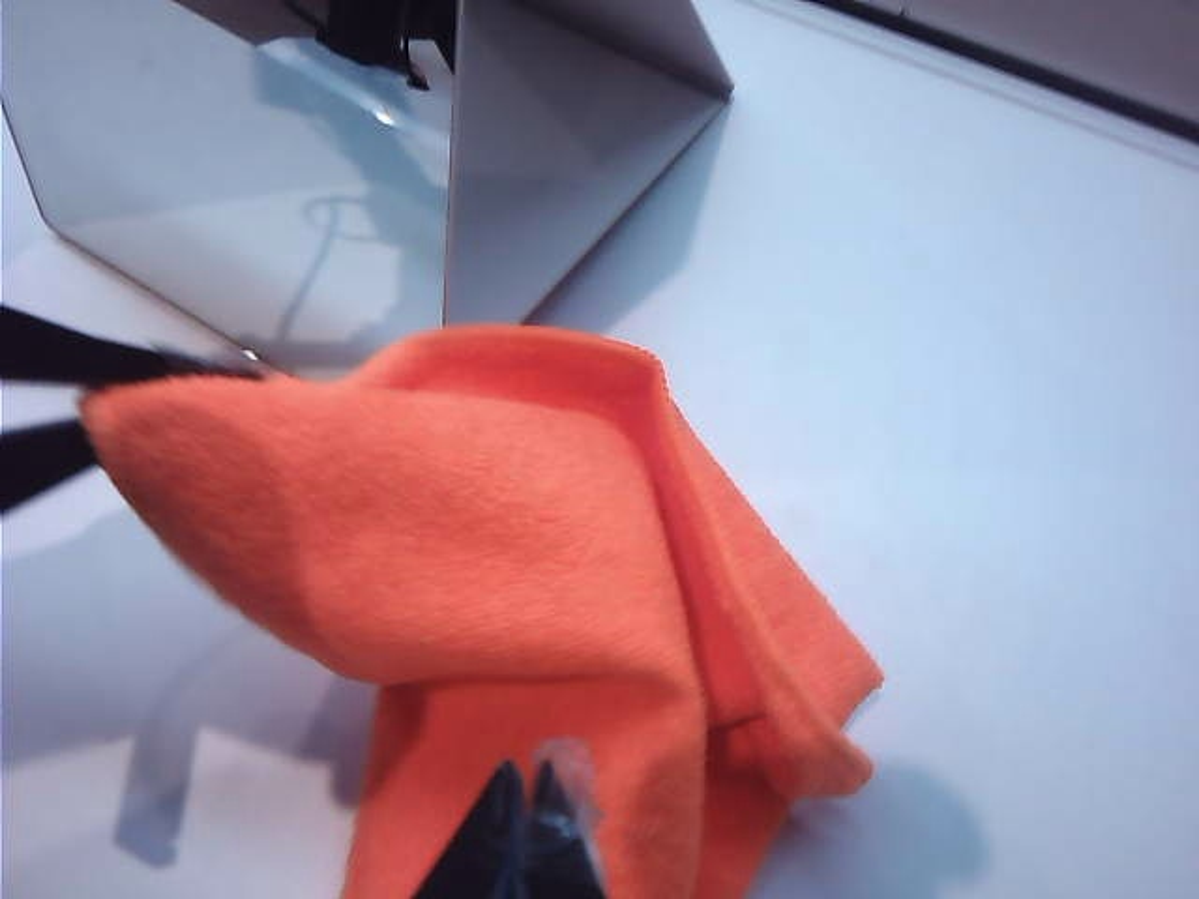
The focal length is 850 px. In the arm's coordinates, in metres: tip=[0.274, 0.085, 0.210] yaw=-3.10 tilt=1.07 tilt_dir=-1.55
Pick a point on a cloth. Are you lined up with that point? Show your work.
Cloth: pixel (484, 523)
Going straight down, the gripper lands at: (561, 876)
Offset right in the image ~ -0.020 m
Offset up in the image ~ 0.067 m
Image right, in the arm's axes = (cos(yaw), sin(yaw)) = (cos(-3.10), sin(-3.10)) = (-0.999, -0.042)
Image up, in the arm's axes = (-sin(yaw), cos(yaw)) = (0.042, -0.999)
Move = offset right * image right + offset up * image up = -0.020 * (-0.999, -0.042) + 0.067 * (0.042, -0.999) = (0.023, -0.066) m
Goal = tip + move = (0.274, 0.085) + (0.023, -0.066) = (0.297, 0.019) m
Distance to move = sqrt(0.023**2 + (-0.066)**2) = 0.070 m
Lined up (within 0.02 m)? 0.070 >= 0.02, so no
